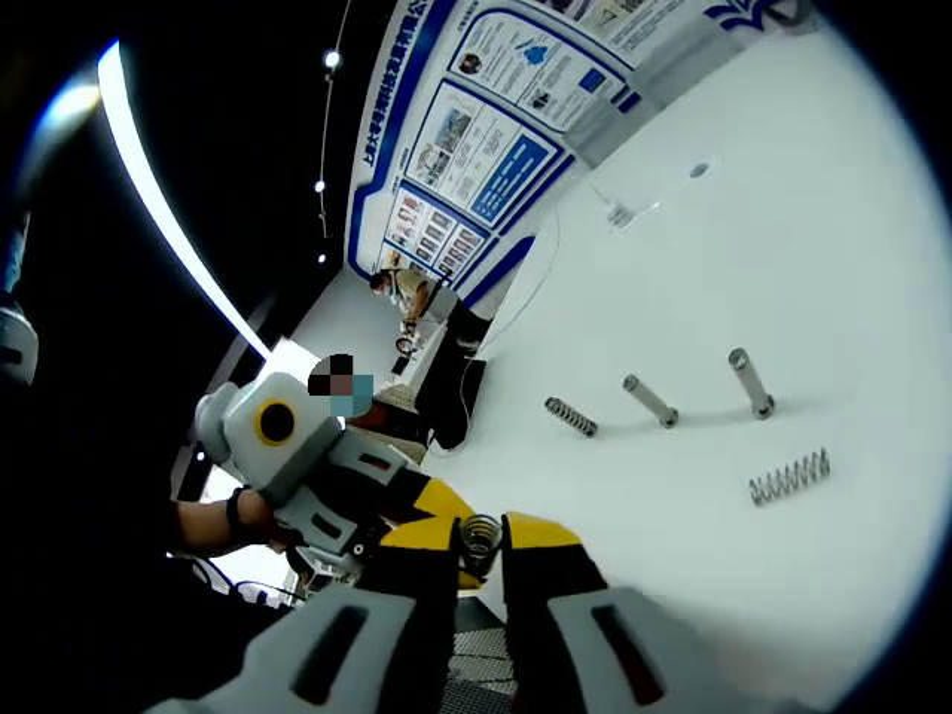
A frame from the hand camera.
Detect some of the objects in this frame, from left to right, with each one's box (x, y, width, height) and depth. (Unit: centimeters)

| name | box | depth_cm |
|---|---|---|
| information poster | [384, 187, 99, 90] | 324.9 |
| information poster | [406, 83, 152, 142] | 211.5 |

